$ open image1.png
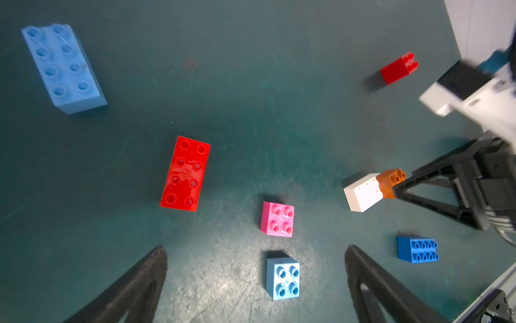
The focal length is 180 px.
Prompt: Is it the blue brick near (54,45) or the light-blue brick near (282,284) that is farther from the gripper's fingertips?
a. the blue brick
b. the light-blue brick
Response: a. the blue brick

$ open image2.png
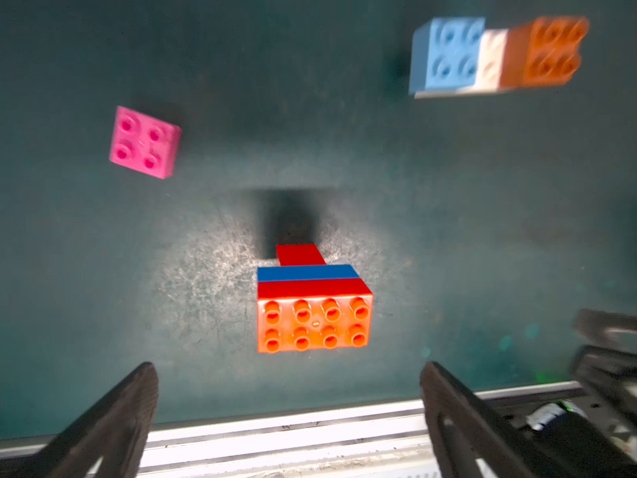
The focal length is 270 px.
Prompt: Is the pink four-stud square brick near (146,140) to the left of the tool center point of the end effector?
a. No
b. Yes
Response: b. Yes

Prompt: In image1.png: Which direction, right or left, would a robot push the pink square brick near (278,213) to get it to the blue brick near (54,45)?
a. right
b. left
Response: b. left

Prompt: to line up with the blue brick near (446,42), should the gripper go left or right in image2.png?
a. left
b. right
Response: b. right

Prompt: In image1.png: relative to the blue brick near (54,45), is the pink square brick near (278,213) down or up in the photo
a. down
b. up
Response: a. down

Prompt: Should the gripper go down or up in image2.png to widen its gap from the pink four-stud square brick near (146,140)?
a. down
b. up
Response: a. down

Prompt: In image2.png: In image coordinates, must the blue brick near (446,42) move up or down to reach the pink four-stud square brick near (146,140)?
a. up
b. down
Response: b. down

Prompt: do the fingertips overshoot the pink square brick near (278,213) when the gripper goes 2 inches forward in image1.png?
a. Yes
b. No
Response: b. No

